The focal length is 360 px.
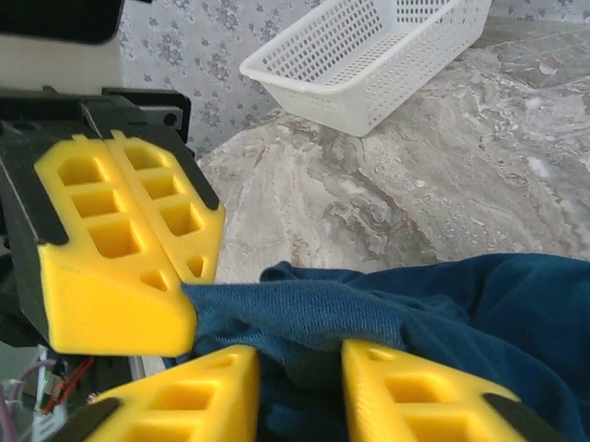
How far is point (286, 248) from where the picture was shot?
0.417 meters

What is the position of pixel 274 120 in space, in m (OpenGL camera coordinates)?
(-0.039, 0.178, -0.631)

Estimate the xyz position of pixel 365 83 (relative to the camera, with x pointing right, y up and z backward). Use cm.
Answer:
(8.0, 16.0, -41.5)

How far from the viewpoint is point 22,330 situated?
1.098 ft

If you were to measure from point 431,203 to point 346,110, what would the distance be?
0.162 metres

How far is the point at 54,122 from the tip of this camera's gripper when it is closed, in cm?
10.2

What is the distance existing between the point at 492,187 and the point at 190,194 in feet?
1.132

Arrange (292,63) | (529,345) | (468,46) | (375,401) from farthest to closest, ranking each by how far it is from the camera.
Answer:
(292,63)
(468,46)
(529,345)
(375,401)

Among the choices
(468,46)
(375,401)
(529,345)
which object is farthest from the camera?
(468,46)

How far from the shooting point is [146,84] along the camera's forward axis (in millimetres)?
602

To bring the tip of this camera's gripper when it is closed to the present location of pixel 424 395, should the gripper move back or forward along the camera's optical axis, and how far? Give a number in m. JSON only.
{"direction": "back", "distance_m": 0.022}

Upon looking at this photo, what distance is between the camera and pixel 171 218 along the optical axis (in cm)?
10.4

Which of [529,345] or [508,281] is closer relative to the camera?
[529,345]

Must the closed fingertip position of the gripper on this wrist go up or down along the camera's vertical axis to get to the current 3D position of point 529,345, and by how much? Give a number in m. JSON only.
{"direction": "down", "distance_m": 0.043}

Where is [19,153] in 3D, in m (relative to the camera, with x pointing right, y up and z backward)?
(-0.070, 0.017, -0.090)

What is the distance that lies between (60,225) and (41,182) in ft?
0.044

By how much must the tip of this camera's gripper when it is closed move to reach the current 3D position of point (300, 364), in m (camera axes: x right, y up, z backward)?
(0.000, 0.000, 0.005)

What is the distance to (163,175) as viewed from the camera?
10.9cm

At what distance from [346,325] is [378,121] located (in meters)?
0.450

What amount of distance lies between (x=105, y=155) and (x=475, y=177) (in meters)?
0.371

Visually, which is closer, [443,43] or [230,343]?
[230,343]

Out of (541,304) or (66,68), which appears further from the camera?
(541,304)

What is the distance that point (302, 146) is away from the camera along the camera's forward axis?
0.542 m

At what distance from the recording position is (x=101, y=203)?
9.6cm

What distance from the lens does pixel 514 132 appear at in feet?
1.315

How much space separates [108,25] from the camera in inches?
4.54

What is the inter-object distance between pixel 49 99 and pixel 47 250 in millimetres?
57
